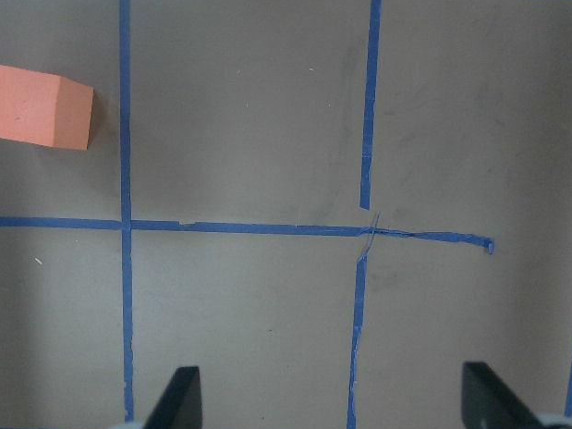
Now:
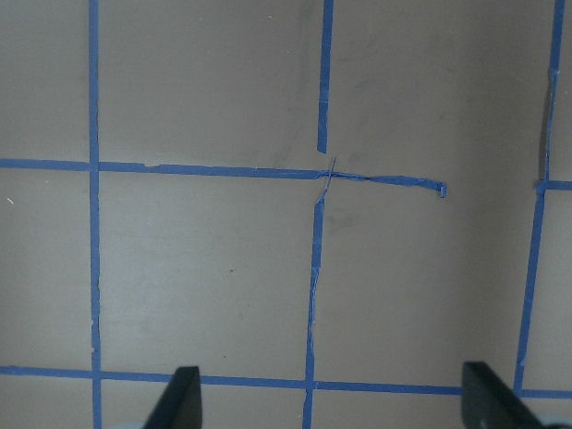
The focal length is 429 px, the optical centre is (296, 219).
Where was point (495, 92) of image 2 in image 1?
[546, 146]
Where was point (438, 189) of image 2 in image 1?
[485, 245]
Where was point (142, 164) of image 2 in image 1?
[177, 222]
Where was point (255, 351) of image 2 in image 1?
[294, 412]
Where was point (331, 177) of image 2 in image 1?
[374, 233]
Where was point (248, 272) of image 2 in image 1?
[287, 331]
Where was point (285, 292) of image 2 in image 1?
[325, 352]
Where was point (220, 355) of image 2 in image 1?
[258, 416]
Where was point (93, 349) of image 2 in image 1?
[127, 412]
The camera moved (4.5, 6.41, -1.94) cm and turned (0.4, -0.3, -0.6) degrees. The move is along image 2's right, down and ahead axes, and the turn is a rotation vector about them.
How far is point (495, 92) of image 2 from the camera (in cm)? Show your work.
Same point in image 1: (546, 146)
Lens distortion: small
Without the rotation = (546, 146) rotated by (-0.4, 0.3, 0.6) degrees = (549, 151)
Shift in y = 151 - 92 = 59 px
Pixels from centre = 151 - 219 = -68 px
Depth = (focal length * move down - pixels from centre * move ahead) / shift = (429 * 6.41 - (-68) * (-1.94)) / 59 = (2749.89 - 131.92) / 59 = 2617.97 / 59 = 44.4 cm
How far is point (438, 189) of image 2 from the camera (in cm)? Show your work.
Same point in image 1: (485, 245)
Lens distortion: small
Without the rotation = (485, 245) rotated by (-0.4, 0.3, 0.6) degrees = (487, 250)
Shift in y = 250 - 189 = 61 px
Pixels from centre = 250 - 219 = 31 px
Depth = (focal length * move down - pixels from centre * move ahead) / shift = (429 * 6.41 - 31 * (-1.94)) / 61 = (2749.89 - (-60.14)) / 61 = 2810.03 / 61 = 46.1 cm
